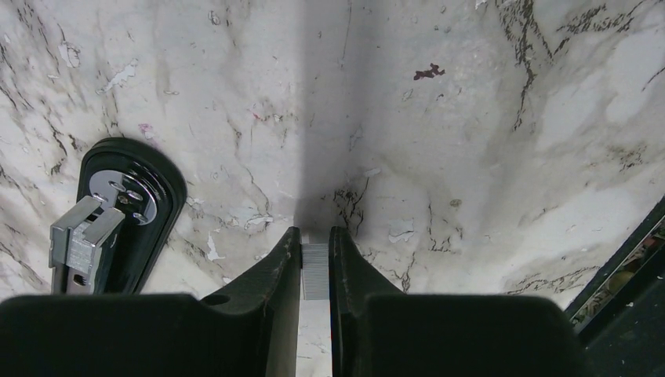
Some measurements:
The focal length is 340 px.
### Which is closest to the camera between the surface at (536, 189) and the surface at (360, 258)?
surface at (360, 258)

### i need the depth for the surface at (561, 126)
(in m)
0.110

### Taking 0.17 m as the threshold, is the surface at (503, 159) beyond it from the camera?
no

